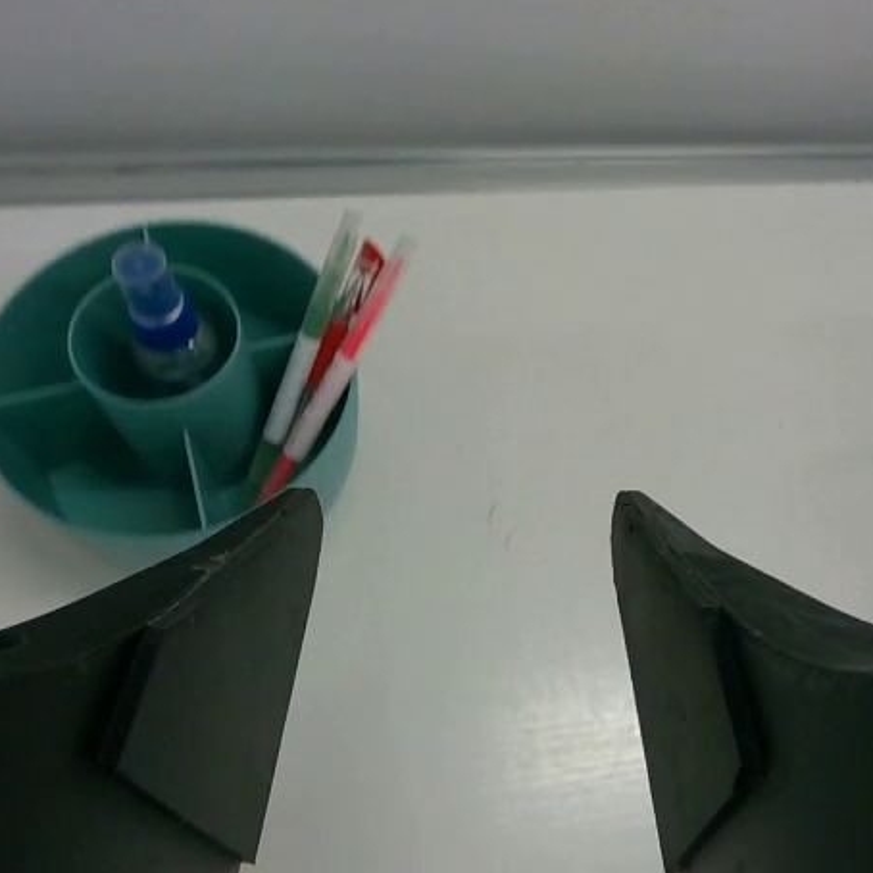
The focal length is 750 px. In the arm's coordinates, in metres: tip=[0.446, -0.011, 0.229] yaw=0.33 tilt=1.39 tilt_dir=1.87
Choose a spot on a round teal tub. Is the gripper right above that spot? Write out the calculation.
Round teal tub: at (143, 475)
Where the gripper would land: (417, 693)
Gap right in the image ≈ -0.133 m
Gap up in the image ≈ 0.089 m
Image right, in the arm's axes = (cos(yaw), sin(yaw)) = (cos(0.33), sin(0.33)) = (0.946, 0.324)
Image up, in the arm's axes = (-sin(yaw), cos(yaw)) = (-0.324, 0.946)
Move = gap right * image right + gap up * image up = -0.133 * (0.946, 0.324) + 0.089 * (-0.324, 0.946) = (-0.155, 0.041) m
New position = tip + move = (0.446, -0.011) + (-0.155, 0.041) = (0.291, 0.030) m
Length of the move = sqrt((-0.155)^2 + 0.041^2) = 0.160 m
Lined up (within 0.02 m)? 0.160 >= 0.02, so no
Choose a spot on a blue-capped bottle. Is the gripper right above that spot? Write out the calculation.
Blue-capped bottle: at (172, 341)
Where the gripper would land: (417, 693)
Gap right in the image ≈ -0.100 m
Gap up in the image ≈ 0.101 m
Image right, in the arm's axes = (cos(yaw), sin(yaw)) = (cos(0.33), sin(0.33)) = (0.946, 0.324)
Image up, in the arm's axes = (-sin(yaw), cos(yaw)) = (-0.324, 0.946)
Move = gap right * image right + gap up * image up = -0.100 * (0.946, 0.324) + 0.101 * (-0.324, 0.946) = (-0.127, 0.063) m
New position = tip + move = (0.446, -0.011) + (-0.127, 0.063) = (0.319, 0.052) m
Length of the move = sqrt((-0.127)^2 + 0.063^2) = 0.142 m
Lined up (within 0.02 m)? 0.142 >= 0.02, so no
